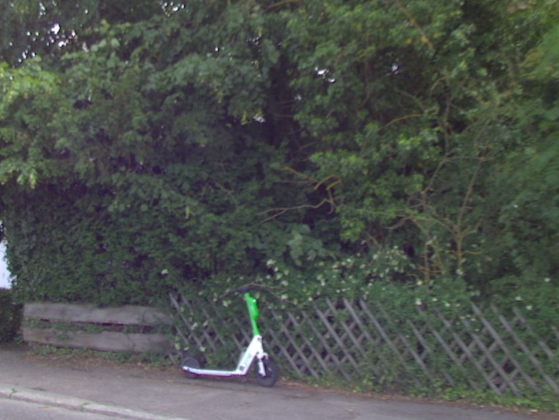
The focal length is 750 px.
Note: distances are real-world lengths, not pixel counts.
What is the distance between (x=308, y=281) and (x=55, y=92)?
150 inches

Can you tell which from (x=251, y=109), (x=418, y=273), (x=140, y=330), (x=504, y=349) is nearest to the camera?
(x=504, y=349)

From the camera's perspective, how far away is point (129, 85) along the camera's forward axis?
343 inches

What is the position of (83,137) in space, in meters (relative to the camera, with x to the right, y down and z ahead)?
(-2.29, -0.84, 8.64)

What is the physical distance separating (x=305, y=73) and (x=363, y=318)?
305cm

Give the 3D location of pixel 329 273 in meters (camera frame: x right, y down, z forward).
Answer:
(0.56, 0.74, 9.30)

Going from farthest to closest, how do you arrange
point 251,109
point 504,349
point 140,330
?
point 251,109, point 140,330, point 504,349

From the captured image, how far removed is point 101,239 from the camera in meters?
10.3

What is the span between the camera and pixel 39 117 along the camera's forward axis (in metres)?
8.99

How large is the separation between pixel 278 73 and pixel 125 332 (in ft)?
13.4

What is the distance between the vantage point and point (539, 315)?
319 inches

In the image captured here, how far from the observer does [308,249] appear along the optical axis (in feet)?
30.3

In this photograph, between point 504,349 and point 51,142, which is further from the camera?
point 51,142

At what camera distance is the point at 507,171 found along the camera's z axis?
29.5 feet

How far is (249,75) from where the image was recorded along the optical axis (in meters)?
9.20

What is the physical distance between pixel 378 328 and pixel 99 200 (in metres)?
3.85

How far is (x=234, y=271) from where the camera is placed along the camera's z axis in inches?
376

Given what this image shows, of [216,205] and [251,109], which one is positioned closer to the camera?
[216,205]

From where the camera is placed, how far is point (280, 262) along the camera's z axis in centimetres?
928

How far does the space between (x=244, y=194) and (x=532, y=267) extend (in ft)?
11.5

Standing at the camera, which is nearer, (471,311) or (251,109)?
(471,311)

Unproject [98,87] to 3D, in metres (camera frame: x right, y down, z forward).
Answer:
(-2.09, -1.40, 8.57)

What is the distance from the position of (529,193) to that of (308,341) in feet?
9.43
